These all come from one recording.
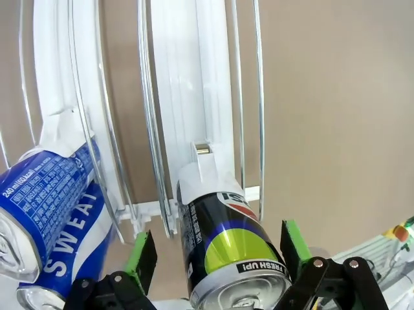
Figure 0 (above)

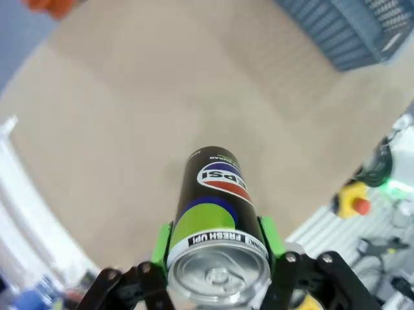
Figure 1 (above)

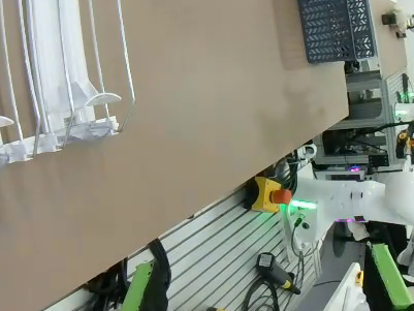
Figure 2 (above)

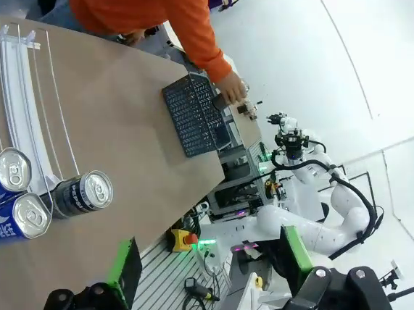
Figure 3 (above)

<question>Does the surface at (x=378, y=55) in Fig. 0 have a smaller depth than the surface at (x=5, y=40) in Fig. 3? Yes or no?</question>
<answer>Yes</answer>
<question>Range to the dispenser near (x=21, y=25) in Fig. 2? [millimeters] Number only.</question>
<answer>340</answer>
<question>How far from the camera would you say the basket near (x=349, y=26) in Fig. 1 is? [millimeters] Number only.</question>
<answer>252</answer>
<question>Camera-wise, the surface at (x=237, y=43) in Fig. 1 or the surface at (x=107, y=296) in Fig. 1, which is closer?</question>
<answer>surface at (x=107, y=296) in Fig. 1</answer>
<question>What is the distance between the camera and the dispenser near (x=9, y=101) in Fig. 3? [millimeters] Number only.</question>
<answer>373</answer>
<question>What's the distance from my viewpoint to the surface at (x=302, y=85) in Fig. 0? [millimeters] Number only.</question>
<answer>221</answer>
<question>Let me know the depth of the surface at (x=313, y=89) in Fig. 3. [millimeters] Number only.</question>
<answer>4014</answer>
